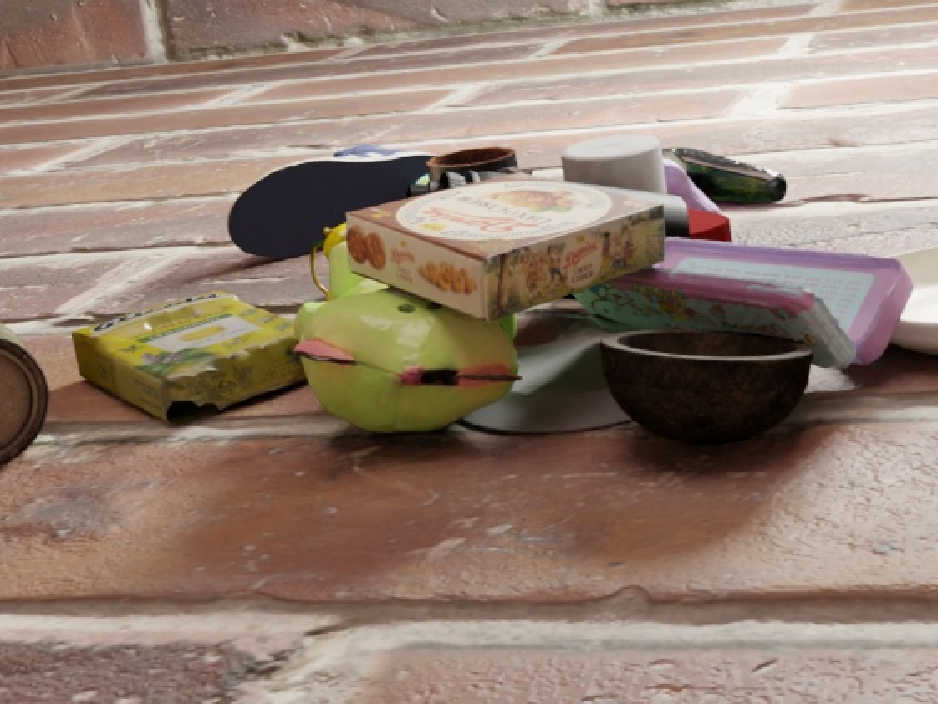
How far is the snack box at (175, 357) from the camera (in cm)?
111.1
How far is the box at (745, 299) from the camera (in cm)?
98.8
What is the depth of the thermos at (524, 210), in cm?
111.8
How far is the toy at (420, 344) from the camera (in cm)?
97.9
